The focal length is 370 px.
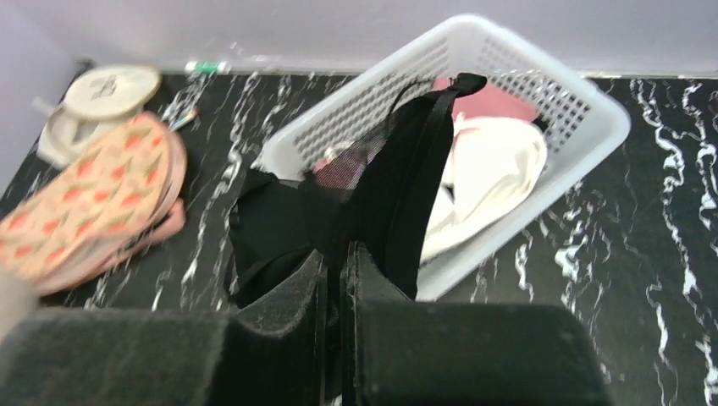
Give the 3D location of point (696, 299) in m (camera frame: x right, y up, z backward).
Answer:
(0.369, -0.101, -0.397)

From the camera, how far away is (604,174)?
0.47 meters

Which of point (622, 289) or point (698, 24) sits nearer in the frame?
point (622, 289)

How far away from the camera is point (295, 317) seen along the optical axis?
0.234 feet

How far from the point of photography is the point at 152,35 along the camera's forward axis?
63.9cm

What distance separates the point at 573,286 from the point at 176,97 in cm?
67.2

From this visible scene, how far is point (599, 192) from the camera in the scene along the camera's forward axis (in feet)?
1.52

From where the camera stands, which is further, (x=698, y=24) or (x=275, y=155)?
(x=698, y=24)

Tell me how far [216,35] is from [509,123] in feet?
1.63

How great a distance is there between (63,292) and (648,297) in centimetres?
74.6

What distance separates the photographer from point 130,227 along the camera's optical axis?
515 millimetres

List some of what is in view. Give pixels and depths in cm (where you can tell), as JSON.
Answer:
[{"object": "white plastic lattice basket", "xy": [593, 109], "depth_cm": 40.7}, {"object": "limp black garment", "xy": [279, 220]}]

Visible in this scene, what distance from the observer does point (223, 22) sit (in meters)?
0.59

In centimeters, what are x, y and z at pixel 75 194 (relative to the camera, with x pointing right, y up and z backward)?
(-42.5, 1.9, -54.4)

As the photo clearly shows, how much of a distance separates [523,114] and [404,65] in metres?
0.16

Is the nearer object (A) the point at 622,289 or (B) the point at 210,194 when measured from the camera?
(A) the point at 622,289

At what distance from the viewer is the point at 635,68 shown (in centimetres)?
53.5

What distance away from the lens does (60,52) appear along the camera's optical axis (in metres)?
0.70
